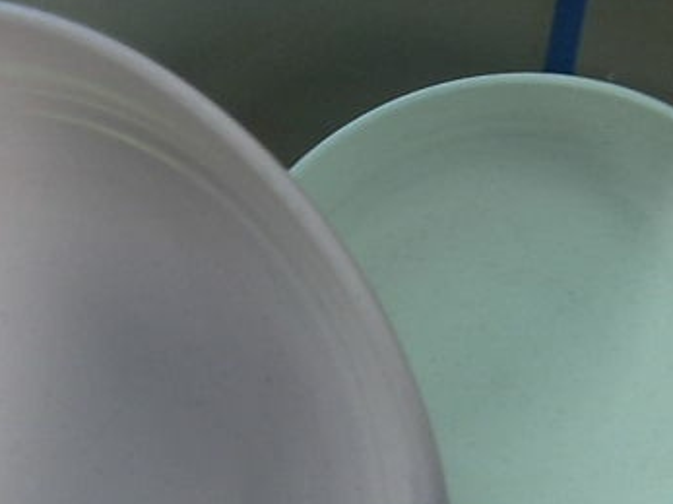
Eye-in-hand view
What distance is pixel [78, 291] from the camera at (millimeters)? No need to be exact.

Around 182 mm.

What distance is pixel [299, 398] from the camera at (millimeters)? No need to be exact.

Around 174 mm.

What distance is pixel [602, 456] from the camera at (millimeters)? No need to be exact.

Around 303 mm.

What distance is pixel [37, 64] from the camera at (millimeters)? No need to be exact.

Around 166 mm.

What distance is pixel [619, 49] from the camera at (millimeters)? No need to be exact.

Around 292 mm.

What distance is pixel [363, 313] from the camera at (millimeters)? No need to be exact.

Around 158 mm.

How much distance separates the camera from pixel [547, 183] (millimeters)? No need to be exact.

Around 291 mm.

